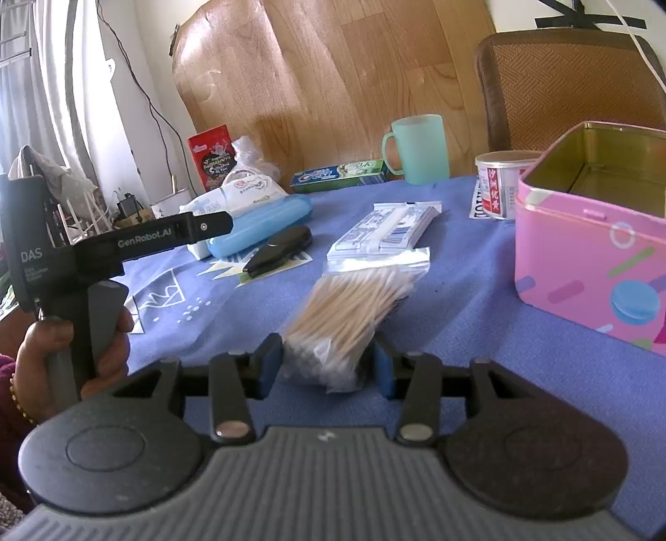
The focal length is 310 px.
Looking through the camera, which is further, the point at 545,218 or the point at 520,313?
the point at 520,313

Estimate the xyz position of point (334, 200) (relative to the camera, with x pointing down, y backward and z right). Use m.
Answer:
(-0.102, -0.466, 0.017)

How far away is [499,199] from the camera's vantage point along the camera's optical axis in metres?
0.24

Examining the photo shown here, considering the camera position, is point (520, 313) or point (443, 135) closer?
point (520, 313)

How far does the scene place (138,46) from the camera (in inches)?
26.26

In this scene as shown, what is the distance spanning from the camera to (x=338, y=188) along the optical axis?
1.829 feet

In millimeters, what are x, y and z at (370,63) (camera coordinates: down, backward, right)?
(-366, -468, 84)

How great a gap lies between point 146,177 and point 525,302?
947 millimetres

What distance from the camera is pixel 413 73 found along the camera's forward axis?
1.454ft

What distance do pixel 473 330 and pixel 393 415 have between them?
0.209 ft

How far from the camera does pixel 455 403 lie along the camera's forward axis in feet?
0.35

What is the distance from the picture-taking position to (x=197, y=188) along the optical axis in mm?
868

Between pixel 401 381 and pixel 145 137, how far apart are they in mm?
969

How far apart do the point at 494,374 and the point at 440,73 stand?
515 mm

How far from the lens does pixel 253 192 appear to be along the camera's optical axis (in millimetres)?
415

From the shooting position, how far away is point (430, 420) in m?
0.06

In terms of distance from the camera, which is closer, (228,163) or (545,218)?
(545,218)
